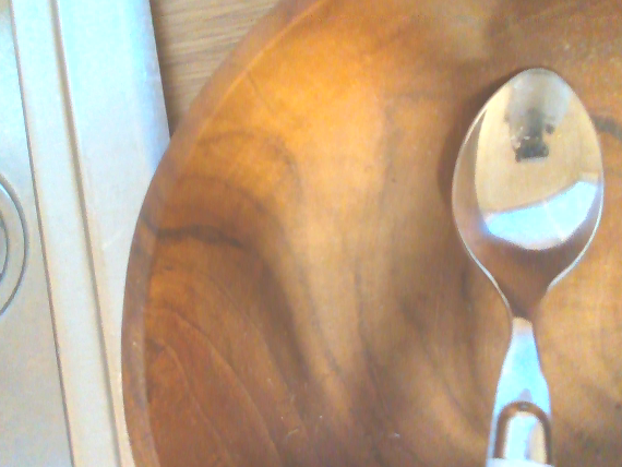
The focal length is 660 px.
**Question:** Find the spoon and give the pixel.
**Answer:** (x=529, y=182)

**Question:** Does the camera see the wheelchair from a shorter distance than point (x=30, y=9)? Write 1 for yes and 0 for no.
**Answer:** no wheelchair in view

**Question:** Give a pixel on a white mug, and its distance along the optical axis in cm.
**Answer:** not visible

